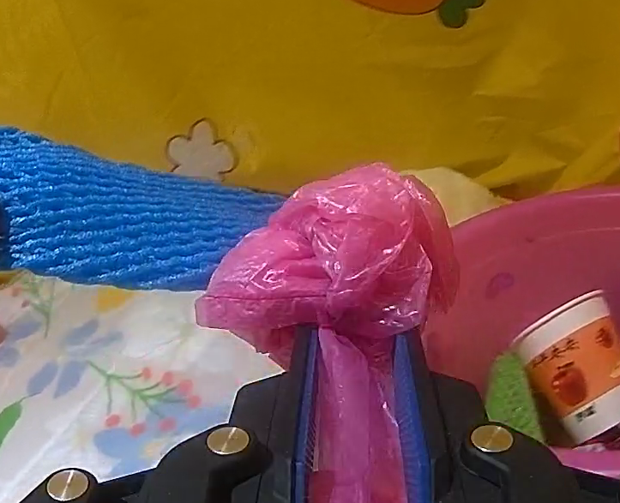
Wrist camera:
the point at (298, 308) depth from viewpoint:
0.114 m
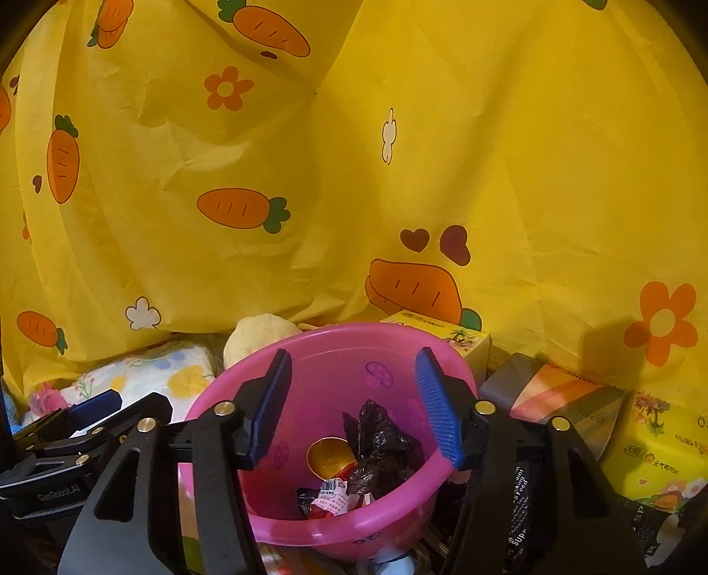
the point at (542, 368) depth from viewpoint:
0.234 m
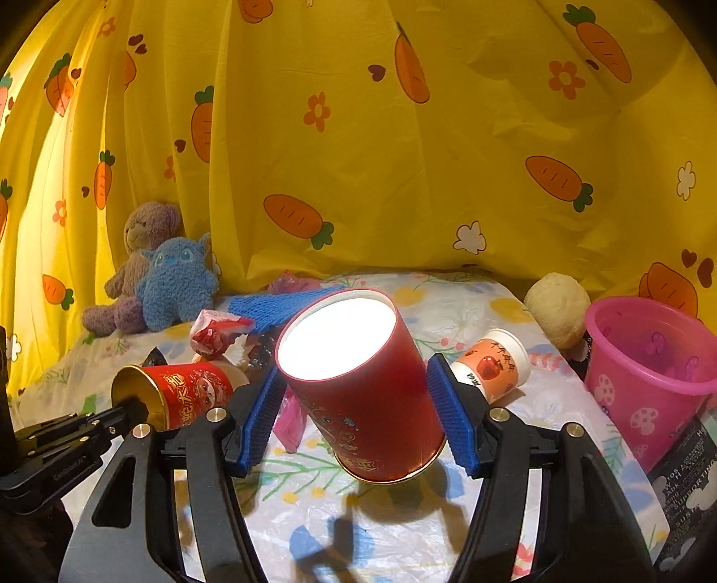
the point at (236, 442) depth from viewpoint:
0.064 m
